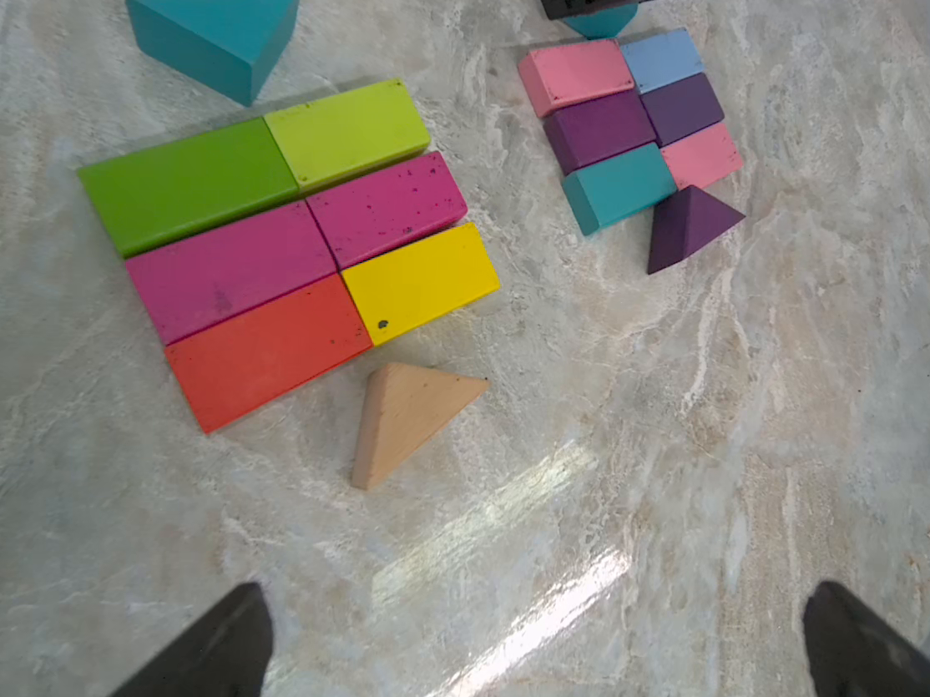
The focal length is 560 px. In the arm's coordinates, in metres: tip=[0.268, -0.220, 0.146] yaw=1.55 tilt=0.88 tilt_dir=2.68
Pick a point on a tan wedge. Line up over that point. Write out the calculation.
Tan wedge: at (406, 413)
Where the gripper would land: (374, 533)
Gap right in the picture ≈ 0.001 m
Gap up in the picture ≈ 0.038 m
Picture right, in the arm's axes = (cos(yaw), sin(yaw)) = (cos(1.55), sin(1.55)) = (0.021, 1.000)
Picture up, in the arm's axes = (-sin(yaw), cos(yaw)) = (-1.000, 0.021)
Move = gap right × picture right + gap up × picture up = 0.001 × (0.021, 1.000) + 0.038 × (-1.000, 0.021) = (-0.038, 0.002) m
Target = tip + move = (0.268, -0.220) + (-0.038, 0.002) = (0.230, -0.218) m
Length of the move = √((-0.038)² + 0.002²) = 0.038 m
Lined up to begin with (within 0.02 m)? 0.038 ≥ 0.02, so no
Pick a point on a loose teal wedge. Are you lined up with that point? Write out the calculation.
Loose teal wedge: at (219, 31)
Where the gripper would land: (374, 533)
Gap right in the picture ≈ -0.074 m
Gap up in the picture ≈ 0.157 m
Picture right, in the arm's axes = (cos(yaw), sin(yaw)) = (cos(1.55), sin(1.55)) = (0.021, 1.000)
Picture up, in the arm's axes = (-sin(yaw), cos(yaw)) = (-1.000, 0.021)
Move = gap right × picture right + gap up × picture up = -0.074 × (0.021, 1.000) + 0.157 × (-1.000, 0.021) = (-0.159, -0.071) m
Target = tip + move = (0.268, -0.220) + (-0.159, -0.071) = (0.109, -0.291) m
Length of the move = √((-0.159)² + (-0.071)²) = 0.174 m
Lined up (within 0.02 m)? 0.174 ≥ 0.02, so no
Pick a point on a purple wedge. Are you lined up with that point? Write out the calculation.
Purple wedge: at (689, 222)
Where the gripper would land: (374, 533)
Gap right in the picture ≈ 0.142 m
Gap up in the picture ≈ 0.135 m
Picture right, in the arm's axes = (cos(yaw), sin(yaw)) = (cos(1.55), sin(1.55)) = (0.021, 1.000)
Picture up, in the arm's axes = (-sin(yaw), cos(yaw)) = (-1.000, 0.021)
Move = gap right × picture right + gap up × picture up = 0.142 × (0.021, 1.000) + 0.135 × (-1.000, 0.021) = (-0.132, 0.145) m
Target = tip + move = (0.268, -0.220) + (-0.132, 0.145) = (0.136, -0.075) m
Length of the move = √((-0.132)² + 0.145²) = 0.196 m
Lined up (within 0.02 m)? 0.196 ≥ 0.02, so no
